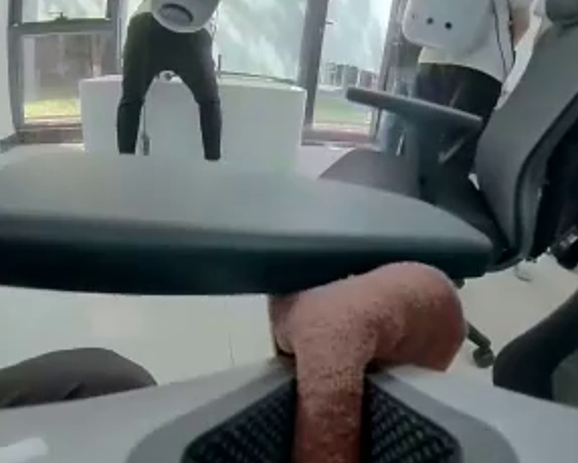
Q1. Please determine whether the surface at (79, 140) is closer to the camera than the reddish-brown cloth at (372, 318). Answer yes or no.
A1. No

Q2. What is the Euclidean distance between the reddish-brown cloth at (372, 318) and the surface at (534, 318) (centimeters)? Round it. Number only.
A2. 130

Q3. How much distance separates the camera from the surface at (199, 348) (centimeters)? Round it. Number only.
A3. 82

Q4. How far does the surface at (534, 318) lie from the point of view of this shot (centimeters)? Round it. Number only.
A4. 95

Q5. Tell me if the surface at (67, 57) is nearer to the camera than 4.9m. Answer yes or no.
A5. Yes

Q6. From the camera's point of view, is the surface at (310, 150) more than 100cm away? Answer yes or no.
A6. Yes

